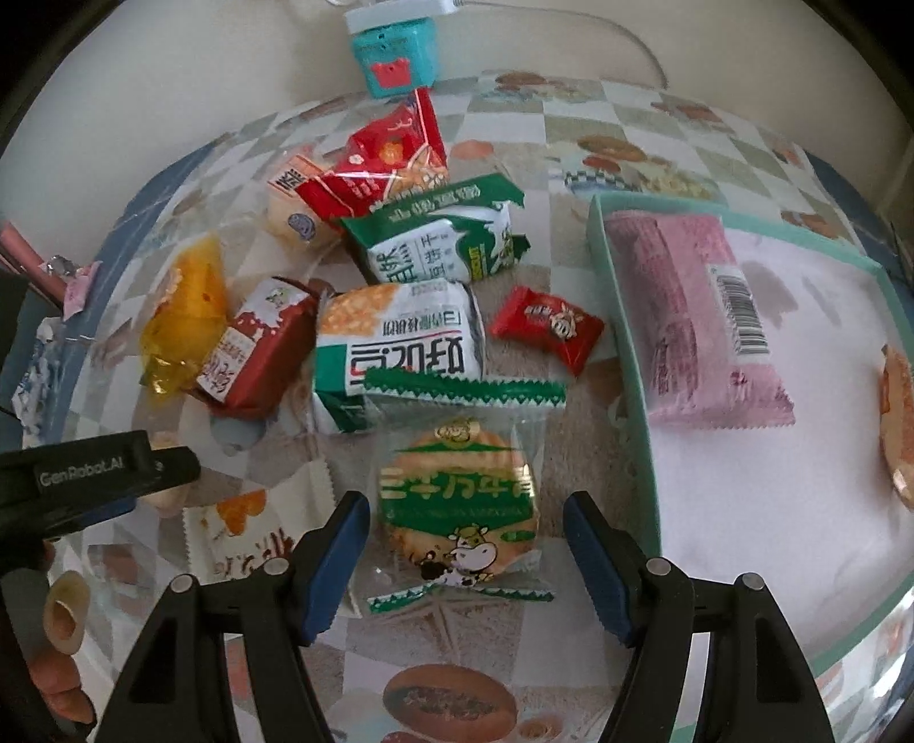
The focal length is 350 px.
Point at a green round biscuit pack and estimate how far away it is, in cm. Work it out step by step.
Location: (458, 502)
Edge pixels: (376, 491), (536, 500)
Apparent span = sqrt((536 - 376)^2 + (500 - 491)^2) = 160 px
Real span ≈ 5.1 cm
Distance from the camera = focal length * real span / apparent span = 350 * 5.1 / 160 = 11.2 cm
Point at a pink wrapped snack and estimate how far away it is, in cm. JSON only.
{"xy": [685, 308], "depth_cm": 10.2}
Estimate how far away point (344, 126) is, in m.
0.250
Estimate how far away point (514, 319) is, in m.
0.142
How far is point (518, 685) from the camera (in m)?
0.100
